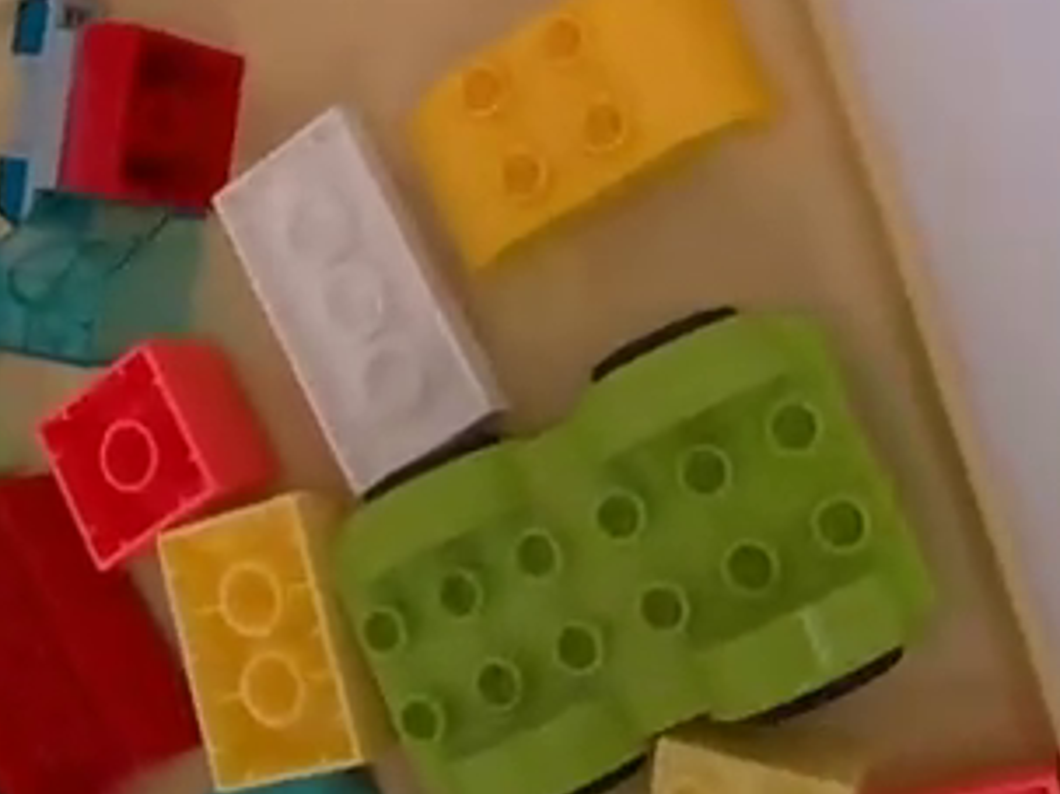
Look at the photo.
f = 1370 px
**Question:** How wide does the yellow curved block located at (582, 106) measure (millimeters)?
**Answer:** Close to 32 millimeters.

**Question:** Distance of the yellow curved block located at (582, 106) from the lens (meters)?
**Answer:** It's 0.224 meters away.

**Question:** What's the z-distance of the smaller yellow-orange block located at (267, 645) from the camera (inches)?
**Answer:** Somewhere near 9.5 inches.

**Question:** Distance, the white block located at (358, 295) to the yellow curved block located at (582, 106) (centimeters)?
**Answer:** Around 5.7 centimeters.

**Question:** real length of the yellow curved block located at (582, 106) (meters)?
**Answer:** Estimated 0.060 meters.

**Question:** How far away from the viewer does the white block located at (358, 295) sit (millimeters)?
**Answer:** 247 millimeters or so.

